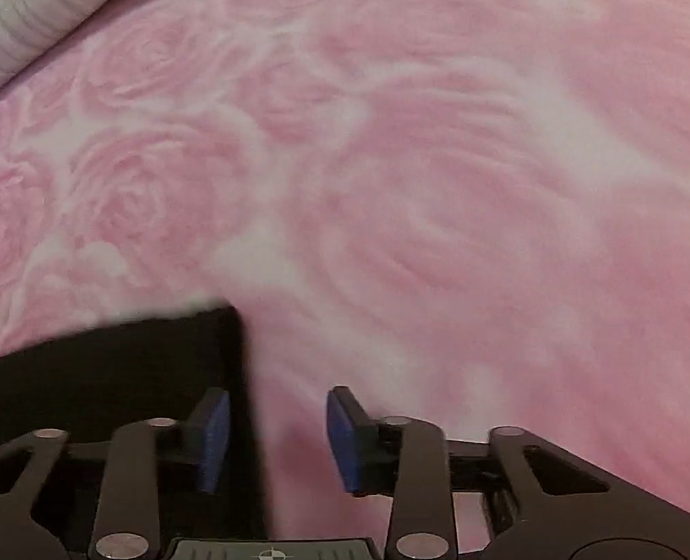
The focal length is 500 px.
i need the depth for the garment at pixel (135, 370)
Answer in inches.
6.5 inches.
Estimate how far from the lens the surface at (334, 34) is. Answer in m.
0.257 metres.
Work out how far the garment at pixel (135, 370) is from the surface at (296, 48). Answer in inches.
7.6 inches.
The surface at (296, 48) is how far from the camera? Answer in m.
0.261 metres.
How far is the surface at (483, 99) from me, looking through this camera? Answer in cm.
21.2 centimetres.
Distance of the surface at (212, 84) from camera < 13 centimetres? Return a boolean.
False
